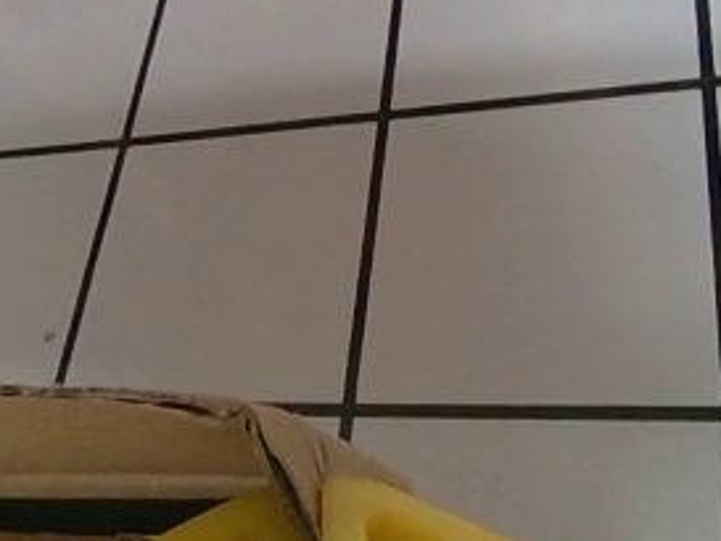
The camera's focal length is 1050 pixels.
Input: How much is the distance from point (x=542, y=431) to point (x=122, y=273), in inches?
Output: 5.9 inches
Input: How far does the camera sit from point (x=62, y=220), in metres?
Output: 0.367 metres
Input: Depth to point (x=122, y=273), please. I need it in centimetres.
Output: 34.7 centimetres
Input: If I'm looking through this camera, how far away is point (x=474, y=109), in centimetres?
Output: 33.0 centimetres
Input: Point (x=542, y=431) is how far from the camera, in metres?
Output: 0.278 metres
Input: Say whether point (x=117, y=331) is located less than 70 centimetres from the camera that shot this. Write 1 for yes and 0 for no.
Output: 1
